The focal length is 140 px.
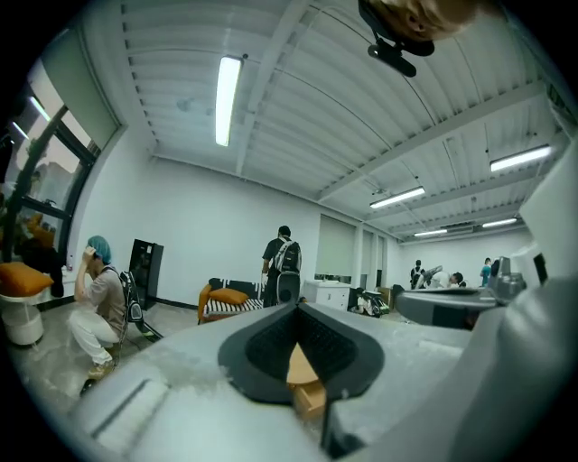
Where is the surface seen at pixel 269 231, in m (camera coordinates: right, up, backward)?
(-0.461, 0.066, -2.748)

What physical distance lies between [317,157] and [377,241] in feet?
12.55

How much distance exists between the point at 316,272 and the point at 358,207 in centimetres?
206.0

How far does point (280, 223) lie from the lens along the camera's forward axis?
287.8 cm

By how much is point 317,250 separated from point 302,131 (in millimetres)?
2463

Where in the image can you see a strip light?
[227, 100]

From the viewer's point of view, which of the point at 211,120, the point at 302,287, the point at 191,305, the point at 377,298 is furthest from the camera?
the point at 302,287

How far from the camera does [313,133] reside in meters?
1.58

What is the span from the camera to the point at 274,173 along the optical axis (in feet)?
8.55

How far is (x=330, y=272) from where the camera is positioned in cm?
343.0

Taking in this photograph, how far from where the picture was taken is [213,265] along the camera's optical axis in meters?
2.19

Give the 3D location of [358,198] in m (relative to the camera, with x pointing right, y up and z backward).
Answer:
(1.576, 0.868, -2.970)

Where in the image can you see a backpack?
(284, 270)

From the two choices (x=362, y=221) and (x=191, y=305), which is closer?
(x=191, y=305)

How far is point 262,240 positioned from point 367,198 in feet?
8.36

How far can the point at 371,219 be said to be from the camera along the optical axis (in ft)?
11.65

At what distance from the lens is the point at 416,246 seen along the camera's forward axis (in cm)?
411.2

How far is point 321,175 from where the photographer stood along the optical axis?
246.7cm

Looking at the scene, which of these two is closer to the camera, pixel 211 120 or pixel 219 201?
pixel 211 120
